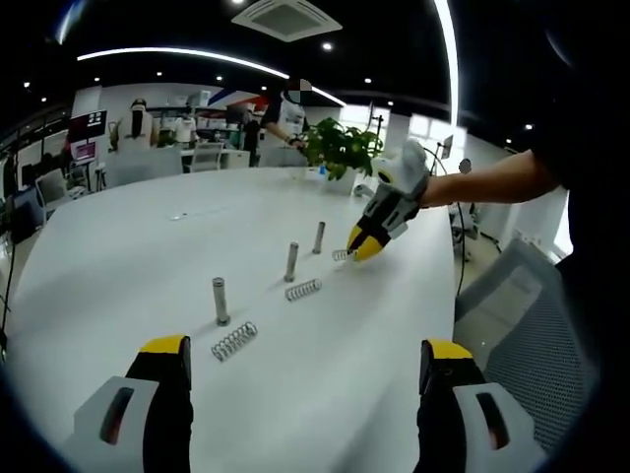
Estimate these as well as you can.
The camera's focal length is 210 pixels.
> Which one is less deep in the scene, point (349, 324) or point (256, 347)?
Point (256, 347)
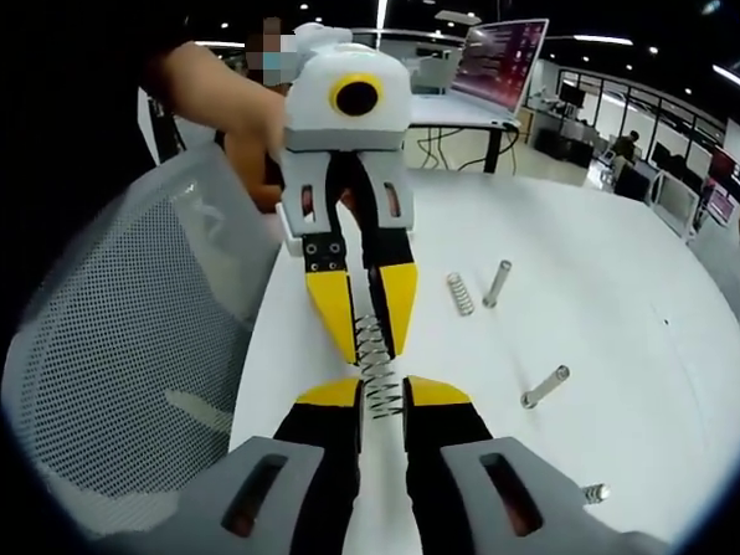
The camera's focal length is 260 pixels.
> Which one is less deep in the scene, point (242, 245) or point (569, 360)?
Point (569, 360)
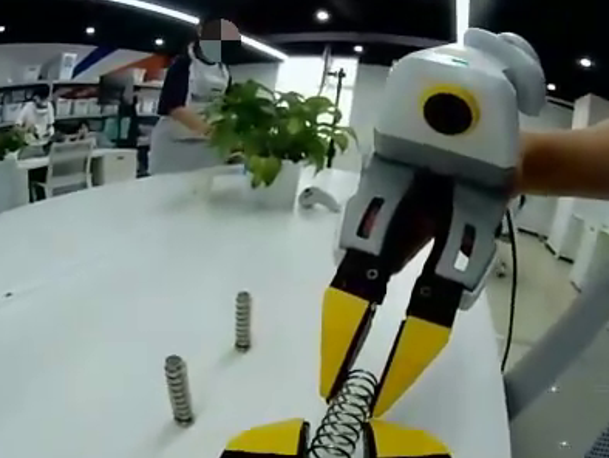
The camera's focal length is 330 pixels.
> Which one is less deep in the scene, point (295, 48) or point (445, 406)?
Point (445, 406)
